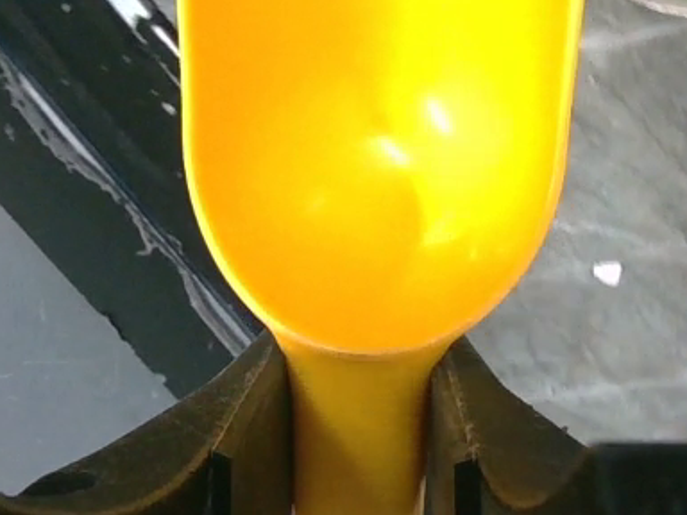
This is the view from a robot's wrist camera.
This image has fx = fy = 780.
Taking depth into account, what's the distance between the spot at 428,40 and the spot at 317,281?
~43 millimetres
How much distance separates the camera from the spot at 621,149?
~254 millimetres
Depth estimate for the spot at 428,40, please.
~125 millimetres
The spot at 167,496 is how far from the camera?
~68 millimetres
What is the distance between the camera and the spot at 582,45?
~245 millimetres
